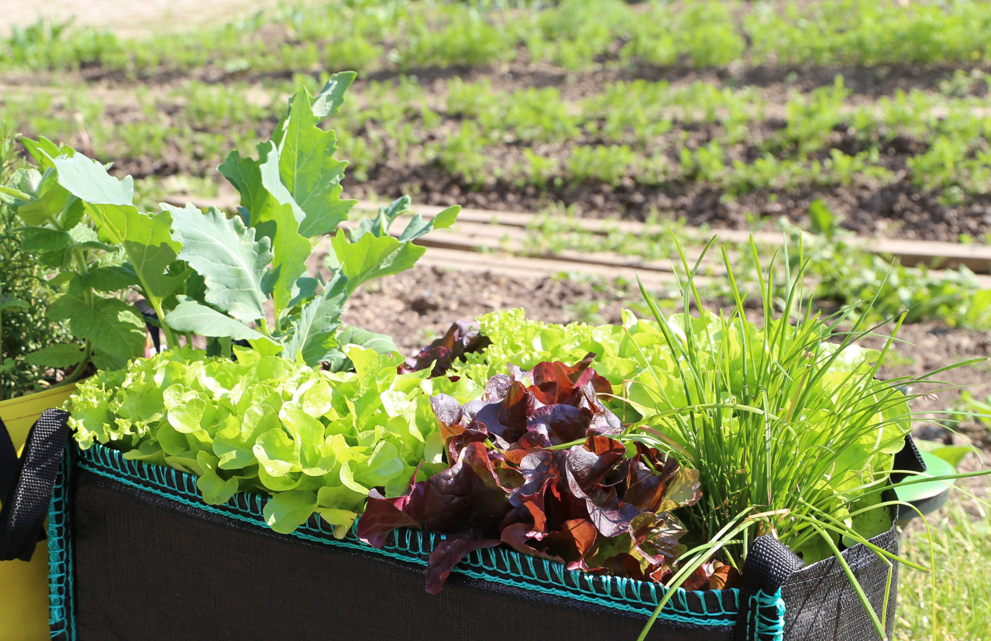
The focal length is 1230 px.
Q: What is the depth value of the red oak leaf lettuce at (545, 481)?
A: 694 millimetres.
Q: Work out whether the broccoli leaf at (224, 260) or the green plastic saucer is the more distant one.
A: The green plastic saucer.
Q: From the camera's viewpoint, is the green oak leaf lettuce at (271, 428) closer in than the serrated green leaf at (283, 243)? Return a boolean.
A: True
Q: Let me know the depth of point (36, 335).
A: 924 millimetres.
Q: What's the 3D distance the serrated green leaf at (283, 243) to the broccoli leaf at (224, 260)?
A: 55 millimetres.
